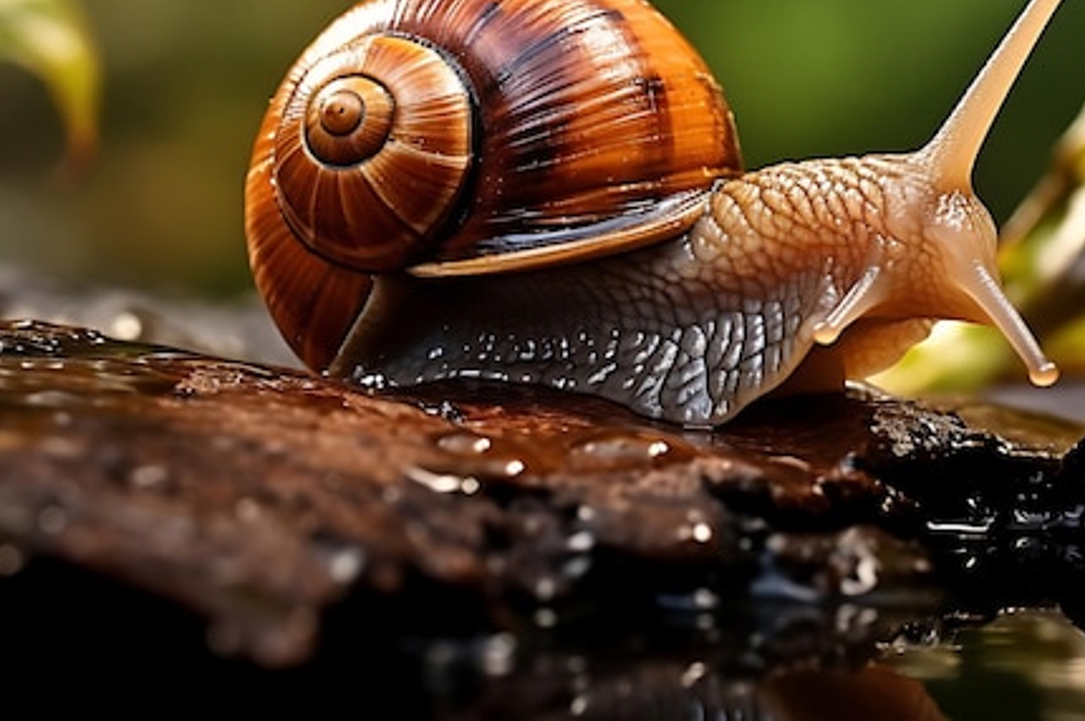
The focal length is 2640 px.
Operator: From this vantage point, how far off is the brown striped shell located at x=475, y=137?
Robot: 18.6 cm, roughly.
